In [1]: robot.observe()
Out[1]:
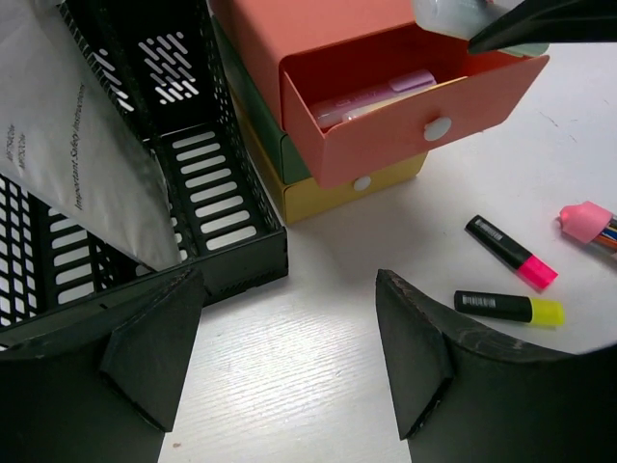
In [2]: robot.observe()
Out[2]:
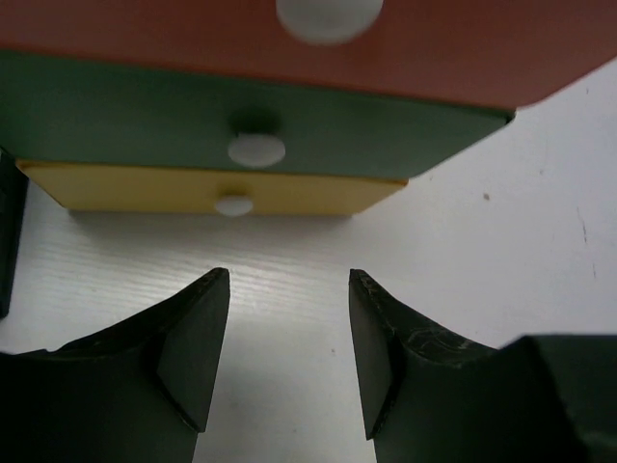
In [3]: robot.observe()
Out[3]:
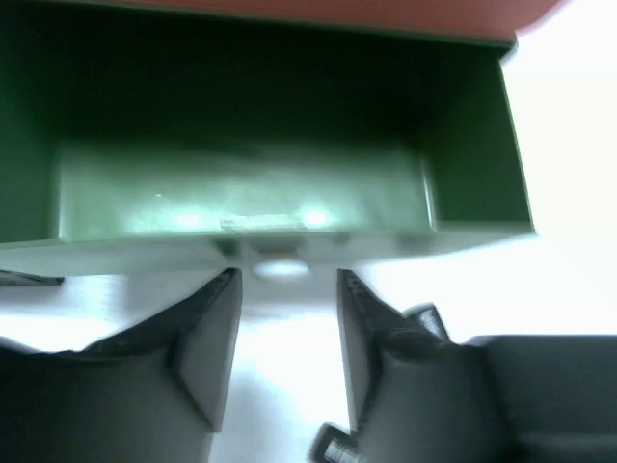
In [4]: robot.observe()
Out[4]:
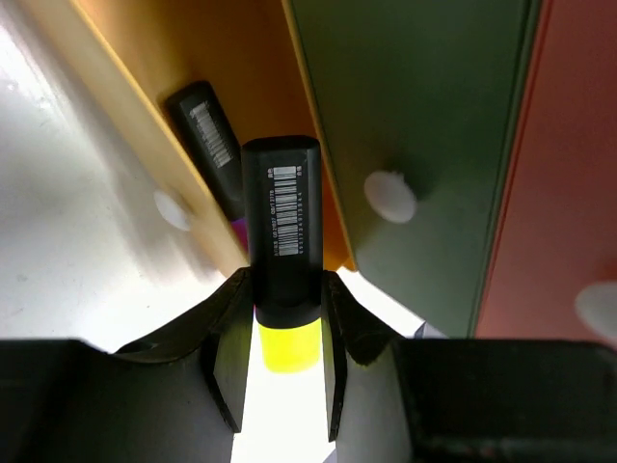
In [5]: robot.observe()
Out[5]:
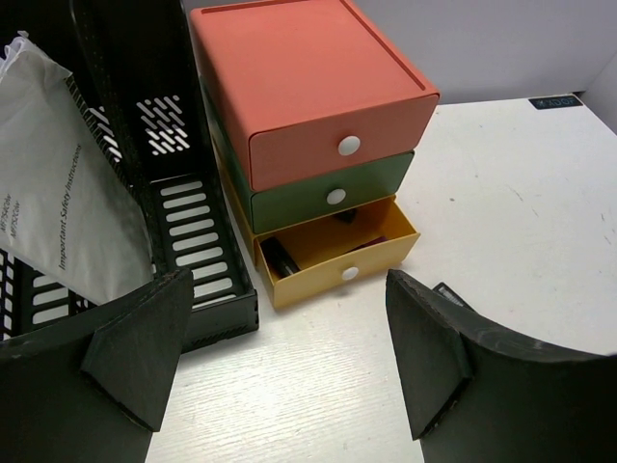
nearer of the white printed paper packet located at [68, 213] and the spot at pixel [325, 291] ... the white printed paper packet located at [68, 213]
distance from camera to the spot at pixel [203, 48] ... 0.377 m
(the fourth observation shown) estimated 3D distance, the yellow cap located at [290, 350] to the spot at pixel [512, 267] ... 0.087 m
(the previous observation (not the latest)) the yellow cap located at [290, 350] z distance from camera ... 0.154 m
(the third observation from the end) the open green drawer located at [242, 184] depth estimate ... 0.195 m
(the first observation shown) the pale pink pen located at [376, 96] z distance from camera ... 0.317 m
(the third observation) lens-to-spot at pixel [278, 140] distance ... 0.201 m
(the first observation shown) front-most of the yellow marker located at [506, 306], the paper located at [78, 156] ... the paper
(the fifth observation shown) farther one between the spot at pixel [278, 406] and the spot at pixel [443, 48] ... the spot at pixel [443, 48]
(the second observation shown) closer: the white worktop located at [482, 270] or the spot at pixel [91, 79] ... the spot at pixel [91, 79]
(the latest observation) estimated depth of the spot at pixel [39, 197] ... 0.279 m
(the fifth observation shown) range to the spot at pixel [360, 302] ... 0.463 m
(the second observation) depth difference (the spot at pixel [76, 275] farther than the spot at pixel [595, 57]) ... 0.110 m
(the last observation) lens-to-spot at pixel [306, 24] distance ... 0.399 m
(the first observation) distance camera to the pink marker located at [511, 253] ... 0.414 m
